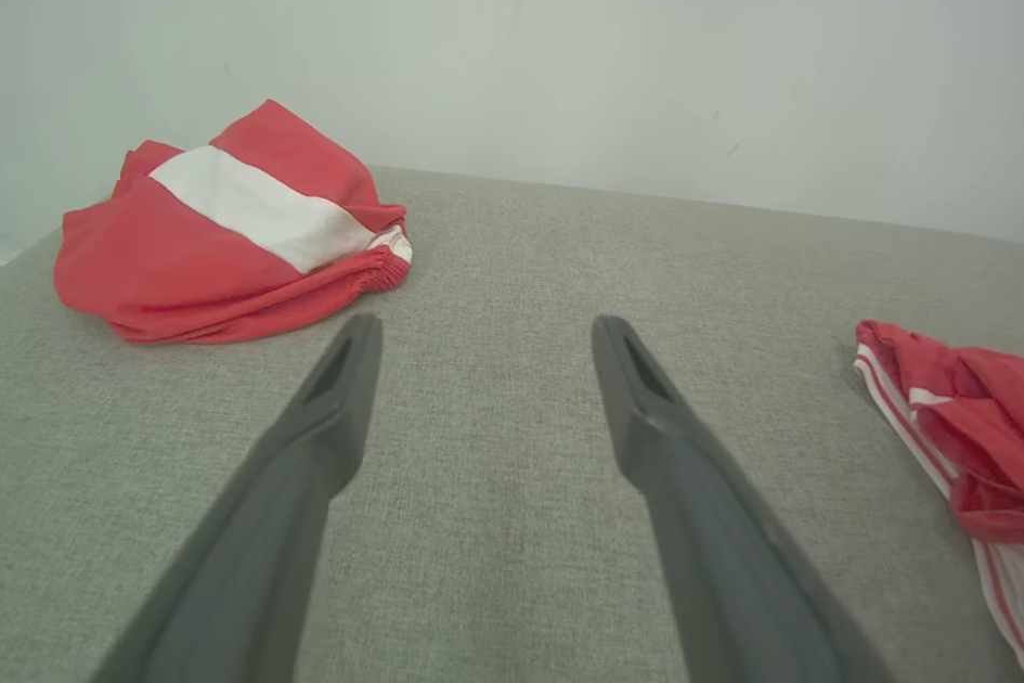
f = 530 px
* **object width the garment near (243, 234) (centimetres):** 17
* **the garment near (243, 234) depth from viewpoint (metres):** 0.26
